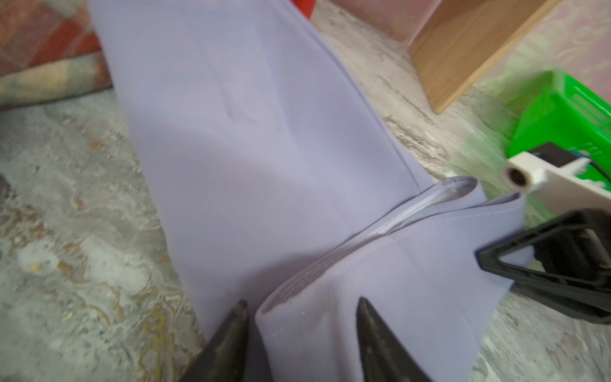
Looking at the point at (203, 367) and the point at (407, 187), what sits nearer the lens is the point at (203, 367).
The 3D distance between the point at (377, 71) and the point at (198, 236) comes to 14.2 inches.
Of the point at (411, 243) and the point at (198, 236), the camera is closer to the point at (198, 236).
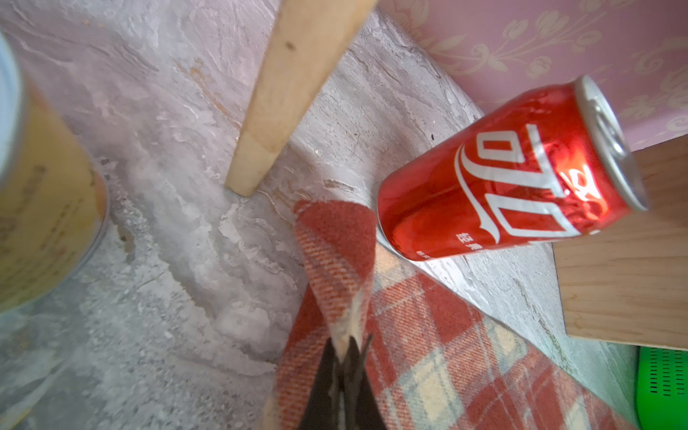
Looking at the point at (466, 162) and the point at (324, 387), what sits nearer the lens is the point at (324, 387).
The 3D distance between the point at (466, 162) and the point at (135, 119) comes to 6.2 inches.
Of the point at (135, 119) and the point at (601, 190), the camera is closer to the point at (601, 190).
